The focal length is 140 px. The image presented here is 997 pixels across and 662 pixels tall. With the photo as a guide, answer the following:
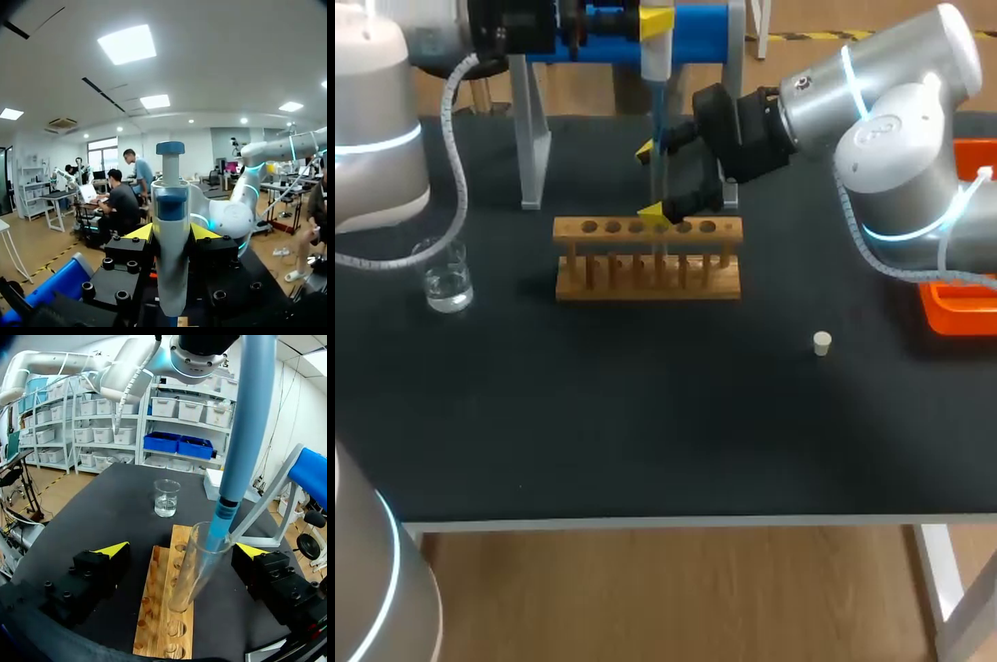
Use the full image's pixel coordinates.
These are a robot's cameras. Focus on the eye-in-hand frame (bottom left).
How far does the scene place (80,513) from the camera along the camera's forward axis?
35.4 cm

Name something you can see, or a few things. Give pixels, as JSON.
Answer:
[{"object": "test tube", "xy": [190, 573]}]

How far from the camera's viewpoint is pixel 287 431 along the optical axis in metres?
1.59

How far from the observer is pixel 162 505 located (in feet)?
1.19

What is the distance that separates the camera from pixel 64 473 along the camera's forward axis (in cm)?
214.3

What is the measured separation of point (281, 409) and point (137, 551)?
2.78 meters

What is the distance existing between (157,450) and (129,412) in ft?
2.13

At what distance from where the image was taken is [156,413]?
4.790 ft

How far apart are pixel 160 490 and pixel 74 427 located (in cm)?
223.5

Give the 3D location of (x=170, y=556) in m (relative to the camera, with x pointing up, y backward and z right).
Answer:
(-0.080, -0.188, 0.008)

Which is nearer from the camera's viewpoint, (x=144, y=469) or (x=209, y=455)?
(x=144, y=469)

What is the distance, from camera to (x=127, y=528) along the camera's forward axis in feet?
1.10

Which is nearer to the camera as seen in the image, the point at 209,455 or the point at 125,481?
the point at 125,481

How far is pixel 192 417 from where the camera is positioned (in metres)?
1.40

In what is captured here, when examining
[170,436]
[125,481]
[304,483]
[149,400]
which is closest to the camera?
[304,483]

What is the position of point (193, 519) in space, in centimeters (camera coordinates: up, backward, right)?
(-5.7, -38.5, 8.0)

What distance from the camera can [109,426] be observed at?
2.07m

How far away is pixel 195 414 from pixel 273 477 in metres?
1.95
